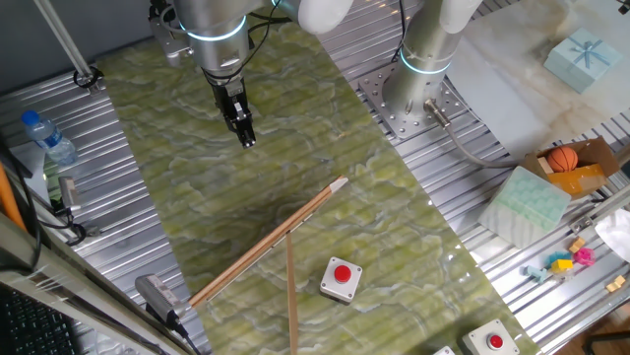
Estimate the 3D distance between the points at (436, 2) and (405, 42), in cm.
16.8
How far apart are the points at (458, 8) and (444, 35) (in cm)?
8.5
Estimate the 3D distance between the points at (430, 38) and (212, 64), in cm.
50.9
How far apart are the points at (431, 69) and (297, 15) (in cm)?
53.4
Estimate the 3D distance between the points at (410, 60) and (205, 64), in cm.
53.8
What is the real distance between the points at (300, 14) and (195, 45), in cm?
18.3
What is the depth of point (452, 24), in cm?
94.4
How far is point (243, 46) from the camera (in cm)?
72.9
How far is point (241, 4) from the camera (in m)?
0.67
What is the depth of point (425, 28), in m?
0.98
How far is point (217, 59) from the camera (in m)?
0.72
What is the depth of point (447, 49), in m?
1.02
